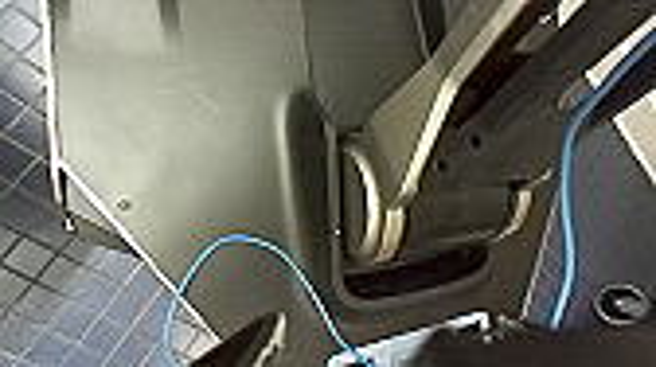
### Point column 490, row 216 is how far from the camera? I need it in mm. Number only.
324

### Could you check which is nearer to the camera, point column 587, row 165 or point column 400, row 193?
point column 400, row 193

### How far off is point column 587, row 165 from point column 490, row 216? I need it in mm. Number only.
1001

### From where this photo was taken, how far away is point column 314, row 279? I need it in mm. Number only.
340

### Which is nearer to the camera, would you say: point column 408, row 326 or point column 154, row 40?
point column 154, row 40

